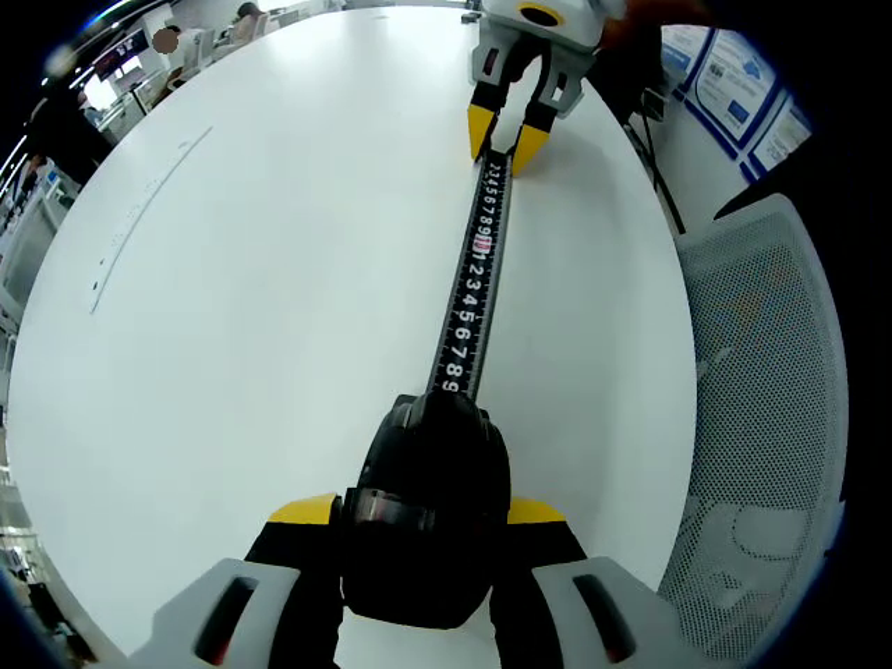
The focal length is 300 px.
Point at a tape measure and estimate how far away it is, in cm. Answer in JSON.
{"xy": [456, 370], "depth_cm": 15.2}
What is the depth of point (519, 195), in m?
0.195
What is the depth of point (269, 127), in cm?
22.5
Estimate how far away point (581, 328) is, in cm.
16.7
